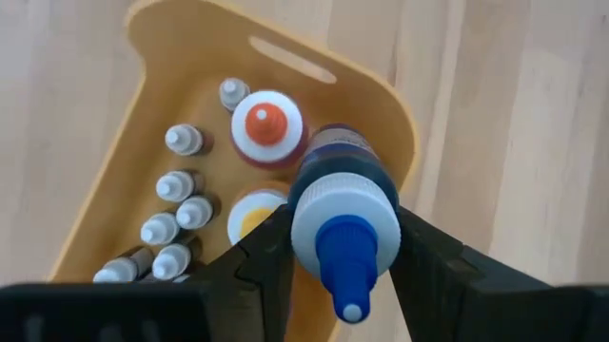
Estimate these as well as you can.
Prompt: How far does the orange plastic tray at (x=400, y=133) lie from the point of view of this shot, in cm? Format: JSON
Response: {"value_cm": 14.2}

Prompt: Compute the depth of the blue-capped food coloring bottle at (x=343, y=218) in camera coordinates. Answer in cm. Format: JSON
Response: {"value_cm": 7.6}

Prompt: How far from the blue-capped food coloring bottle at (x=343, y=218) is the orange plastic tray at (x=400, y=133), in cm? Format: JSON
Response: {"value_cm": 7.9}

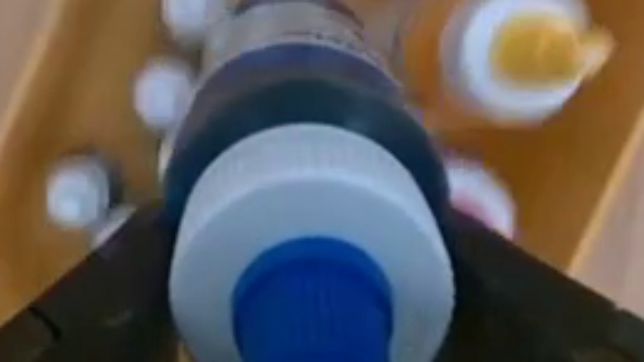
Prompt: How far does the blue-capped food coloring bottle at (x=308, y=209) lie from the point of view of this shot, in cm? Format: JSON
Response: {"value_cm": 8.1}

Prompt: Compute the depth of the surface at (x=6, y=296) in camera coordinates. Answer in cm. Format: JSON
Response: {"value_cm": 22.7}

Prompt: How far from the blue-capped food coloring bottle at (x=308, y=209) is the surface at (x=310, y=21), in cm? Format: JSON
Response: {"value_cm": 5.5}

